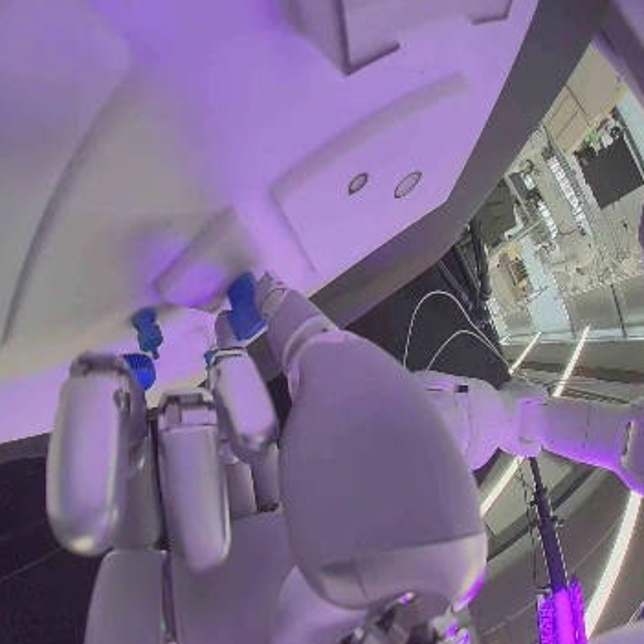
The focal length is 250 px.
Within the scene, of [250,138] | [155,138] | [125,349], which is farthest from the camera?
[125,349]

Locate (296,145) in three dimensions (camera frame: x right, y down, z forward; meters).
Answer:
(-0.009, -0.057, 0.091)

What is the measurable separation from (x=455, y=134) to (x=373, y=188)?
0.221ft

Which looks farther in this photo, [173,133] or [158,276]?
[158,276]

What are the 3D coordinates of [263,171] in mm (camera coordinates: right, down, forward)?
(-22, -49, 92)

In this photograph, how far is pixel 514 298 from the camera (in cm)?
293.5

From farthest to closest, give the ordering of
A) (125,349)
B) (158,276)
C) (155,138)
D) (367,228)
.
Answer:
(367,228) → (125,349) → (158,276) → (155,138)

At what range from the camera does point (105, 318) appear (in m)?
0.092

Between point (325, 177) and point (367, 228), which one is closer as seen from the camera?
point (325, 177)

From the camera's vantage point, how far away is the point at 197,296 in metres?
0.123

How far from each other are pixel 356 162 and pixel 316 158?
22 mm

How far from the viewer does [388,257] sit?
1.032ft

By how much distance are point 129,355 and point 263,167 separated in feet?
0.406

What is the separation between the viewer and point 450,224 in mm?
364

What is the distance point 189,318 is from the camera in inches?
5.88

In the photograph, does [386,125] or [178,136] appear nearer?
[178,136]

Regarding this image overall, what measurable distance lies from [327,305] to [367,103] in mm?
250

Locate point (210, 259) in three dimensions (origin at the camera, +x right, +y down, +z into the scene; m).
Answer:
(-0.052, -0.025, 0.109)

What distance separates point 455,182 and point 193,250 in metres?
0.233

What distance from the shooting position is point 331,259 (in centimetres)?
20.4

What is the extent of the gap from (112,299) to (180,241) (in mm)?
40

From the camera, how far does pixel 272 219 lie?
0.121 m

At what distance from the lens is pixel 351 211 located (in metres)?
0.151
